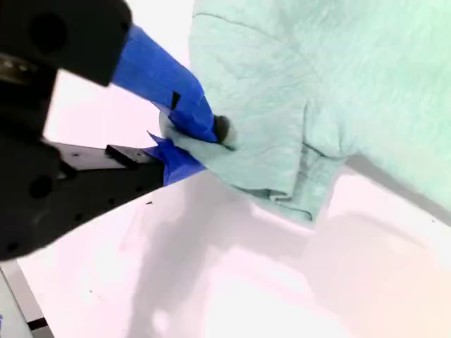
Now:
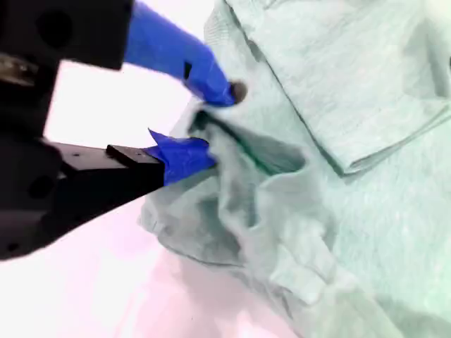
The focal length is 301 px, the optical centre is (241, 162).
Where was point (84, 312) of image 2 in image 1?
[121, 136]
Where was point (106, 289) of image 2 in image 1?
[148, 113]
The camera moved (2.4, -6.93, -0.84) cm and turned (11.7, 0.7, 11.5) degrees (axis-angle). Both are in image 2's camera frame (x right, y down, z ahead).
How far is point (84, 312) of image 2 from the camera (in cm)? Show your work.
Same point in image 1: (121, 136)
Lens distortion: too large to triangulate
Depth ≈ 20.0 cm
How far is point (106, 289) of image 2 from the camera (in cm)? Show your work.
Same point in image 1: (148, 113)
Lens distortion: too large to triangulate
Depth ≈ 19.1 cm
